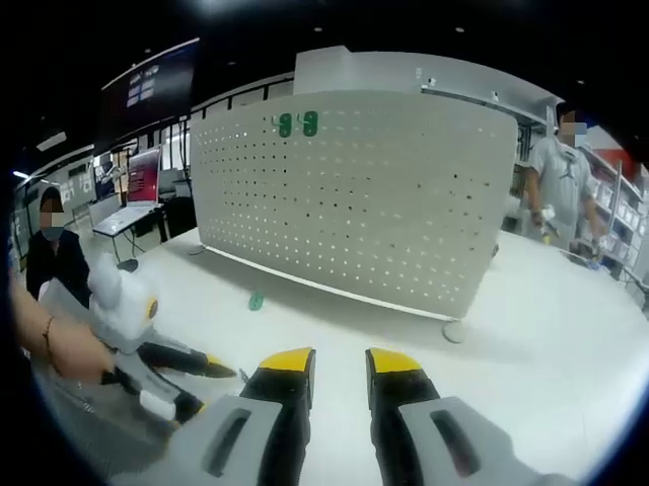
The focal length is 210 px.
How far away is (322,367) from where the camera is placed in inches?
10.65

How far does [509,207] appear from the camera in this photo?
5.400 feet

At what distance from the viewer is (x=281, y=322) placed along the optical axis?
34.5 cm

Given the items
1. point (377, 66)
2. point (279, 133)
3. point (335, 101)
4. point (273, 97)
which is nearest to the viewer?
point (335, 101)

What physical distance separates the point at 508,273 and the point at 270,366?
2.340ft

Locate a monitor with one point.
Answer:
[142,172]

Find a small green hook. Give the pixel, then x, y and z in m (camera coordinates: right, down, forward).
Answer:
(257, 301), at (-0.153, 0.101, 0.382)

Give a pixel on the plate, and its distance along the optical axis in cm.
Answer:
[355,192], 33.2 cm

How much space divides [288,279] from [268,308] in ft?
0.32

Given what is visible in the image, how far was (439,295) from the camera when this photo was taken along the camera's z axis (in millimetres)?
345

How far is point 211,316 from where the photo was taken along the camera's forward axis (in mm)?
333

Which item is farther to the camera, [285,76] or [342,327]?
[285,76]

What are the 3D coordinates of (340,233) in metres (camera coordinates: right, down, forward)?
(0.005, -0.026, 0.372)

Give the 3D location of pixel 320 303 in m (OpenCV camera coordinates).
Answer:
(-0.031, 0.104, 0.399)

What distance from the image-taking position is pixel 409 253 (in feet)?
1.11

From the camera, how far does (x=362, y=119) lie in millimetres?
279

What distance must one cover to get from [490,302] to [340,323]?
1.170 feet

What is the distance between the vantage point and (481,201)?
0.26 metres

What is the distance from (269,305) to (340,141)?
0.32 meters

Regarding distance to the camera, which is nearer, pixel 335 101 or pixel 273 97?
pixel 335 101
